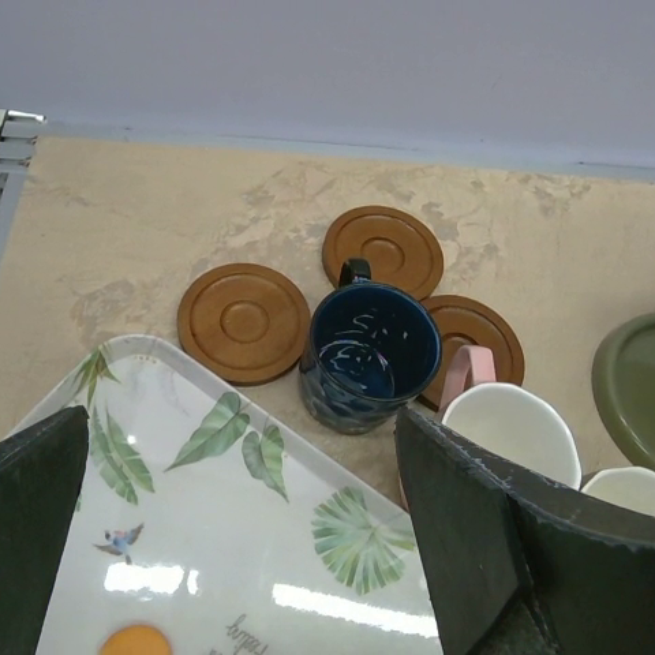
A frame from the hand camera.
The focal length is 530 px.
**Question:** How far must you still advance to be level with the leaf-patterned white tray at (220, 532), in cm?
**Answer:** 5.9 cm from the fingertips.

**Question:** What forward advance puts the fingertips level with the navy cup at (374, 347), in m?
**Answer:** Roughly 0.183 m ahead of the tips.

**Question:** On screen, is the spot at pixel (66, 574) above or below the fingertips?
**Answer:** In the picture, the spot at pixel (66, 574) is below the fingertips.

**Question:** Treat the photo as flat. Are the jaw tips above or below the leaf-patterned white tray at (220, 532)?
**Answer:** In the photo, the jaw tips are above the leaf-patterned white tray at (220, 532).

